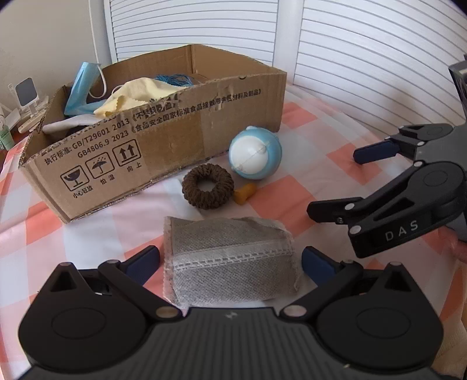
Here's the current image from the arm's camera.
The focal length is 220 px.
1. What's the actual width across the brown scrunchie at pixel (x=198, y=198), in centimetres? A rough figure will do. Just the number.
4
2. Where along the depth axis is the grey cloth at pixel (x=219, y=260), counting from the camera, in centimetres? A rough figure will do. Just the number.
13
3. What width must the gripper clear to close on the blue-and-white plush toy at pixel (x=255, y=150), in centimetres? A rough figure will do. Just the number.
4
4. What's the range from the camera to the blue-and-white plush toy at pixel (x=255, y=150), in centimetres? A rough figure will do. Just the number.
17
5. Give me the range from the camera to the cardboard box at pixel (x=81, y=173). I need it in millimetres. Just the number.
137
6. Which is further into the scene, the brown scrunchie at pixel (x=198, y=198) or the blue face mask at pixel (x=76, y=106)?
blue face mask
